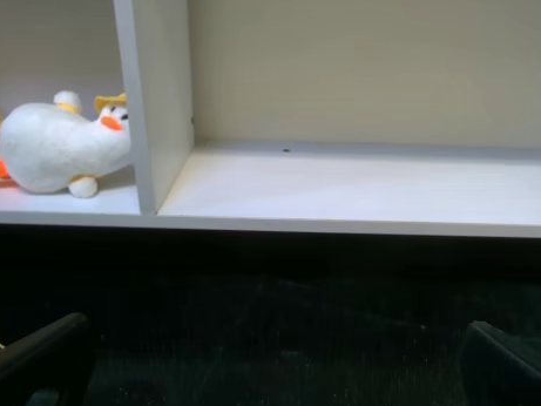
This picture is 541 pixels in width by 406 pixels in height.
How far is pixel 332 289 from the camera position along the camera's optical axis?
36.7 cm

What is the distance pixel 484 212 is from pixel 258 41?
0.975 feet

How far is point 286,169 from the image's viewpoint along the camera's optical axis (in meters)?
0.408

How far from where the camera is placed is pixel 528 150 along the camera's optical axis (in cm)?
48.8

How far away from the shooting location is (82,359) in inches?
3.60

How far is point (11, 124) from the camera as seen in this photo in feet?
1.032

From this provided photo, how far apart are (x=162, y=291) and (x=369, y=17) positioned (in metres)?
0.366

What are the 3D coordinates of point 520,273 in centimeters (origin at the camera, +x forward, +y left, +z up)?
(38.7, -25.7, -7.3)

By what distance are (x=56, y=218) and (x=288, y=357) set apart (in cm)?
21.7

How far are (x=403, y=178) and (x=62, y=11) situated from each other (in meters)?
0.399

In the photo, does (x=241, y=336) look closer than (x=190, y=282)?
Yes

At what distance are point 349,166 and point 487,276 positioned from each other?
0.593 feet

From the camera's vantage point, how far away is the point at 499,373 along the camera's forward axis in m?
0.080

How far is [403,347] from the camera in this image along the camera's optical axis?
0.994 feet

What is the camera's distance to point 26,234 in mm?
449

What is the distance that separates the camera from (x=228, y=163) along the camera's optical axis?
416 mm

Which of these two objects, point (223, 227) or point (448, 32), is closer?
point (223, 227)

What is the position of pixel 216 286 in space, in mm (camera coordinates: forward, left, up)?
(367, 51, -80)

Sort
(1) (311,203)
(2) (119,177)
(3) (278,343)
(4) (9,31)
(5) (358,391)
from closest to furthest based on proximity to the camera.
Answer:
(5) (358,391) < (3) (278,343) < (1) (311,203) < (2) (119,177) < (4) (9,31)

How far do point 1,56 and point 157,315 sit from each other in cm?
33.8

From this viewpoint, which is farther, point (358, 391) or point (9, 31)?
point (9, 31)

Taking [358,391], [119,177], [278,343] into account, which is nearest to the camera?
[358,391]

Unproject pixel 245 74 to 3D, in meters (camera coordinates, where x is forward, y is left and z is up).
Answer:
(0.454, 0.029, 0.151)
